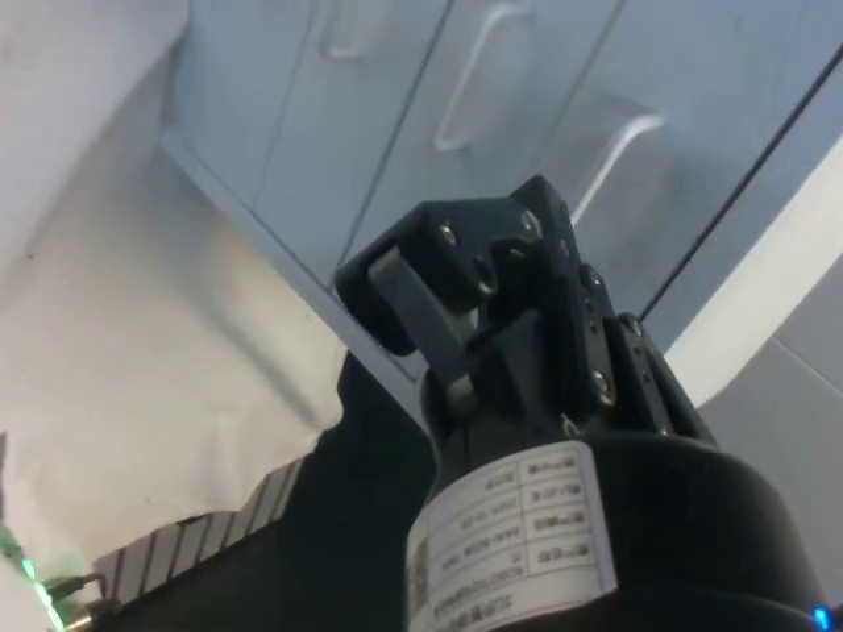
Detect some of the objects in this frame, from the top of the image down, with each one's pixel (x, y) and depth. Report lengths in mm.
- gray drawer cabinet: [361, 61], 412 mm
- white cloth: [66, 66], 446 mm
- gray drawer cabinet: [681, 99], 300 mm
- white cloth: [154, 366], 700 mm

